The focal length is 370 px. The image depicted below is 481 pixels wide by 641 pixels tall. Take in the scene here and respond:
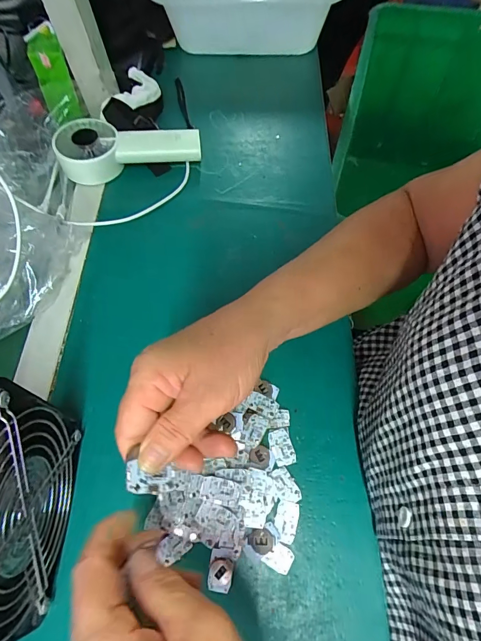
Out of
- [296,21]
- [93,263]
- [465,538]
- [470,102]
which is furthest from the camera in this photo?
[470,102]

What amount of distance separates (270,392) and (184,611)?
20.5cm

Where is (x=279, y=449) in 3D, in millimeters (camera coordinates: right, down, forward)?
(34, 112, 323)

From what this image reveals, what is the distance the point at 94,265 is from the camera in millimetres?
430

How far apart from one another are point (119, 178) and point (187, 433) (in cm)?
39.5

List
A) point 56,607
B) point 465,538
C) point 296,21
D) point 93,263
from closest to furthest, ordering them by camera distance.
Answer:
1. point 465,538
2. point 56,607
3. point 93,263
4. point 296,21

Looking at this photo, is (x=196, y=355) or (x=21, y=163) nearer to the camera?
(x=196, y=355)

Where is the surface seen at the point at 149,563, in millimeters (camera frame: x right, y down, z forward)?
(-48, 128, 196)

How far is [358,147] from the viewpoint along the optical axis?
984 mm

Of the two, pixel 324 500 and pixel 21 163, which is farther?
pixel 21 163

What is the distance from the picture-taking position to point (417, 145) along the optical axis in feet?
3.192

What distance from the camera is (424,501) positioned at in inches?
8.95

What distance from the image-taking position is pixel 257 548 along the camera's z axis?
0.292m

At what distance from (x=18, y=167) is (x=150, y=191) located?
15.5 centimetres

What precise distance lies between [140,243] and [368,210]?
0.863 ft

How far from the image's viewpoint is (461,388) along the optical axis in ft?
0.669

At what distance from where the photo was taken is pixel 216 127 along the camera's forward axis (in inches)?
20.51

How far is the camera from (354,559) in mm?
294

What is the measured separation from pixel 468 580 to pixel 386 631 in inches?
5.26

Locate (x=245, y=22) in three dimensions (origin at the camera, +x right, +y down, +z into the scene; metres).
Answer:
(0.008, -0.443, 0.550)

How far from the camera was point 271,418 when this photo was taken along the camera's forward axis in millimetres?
336

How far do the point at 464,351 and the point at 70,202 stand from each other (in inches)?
18.11

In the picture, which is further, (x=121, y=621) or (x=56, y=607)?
(x=56, y=607)
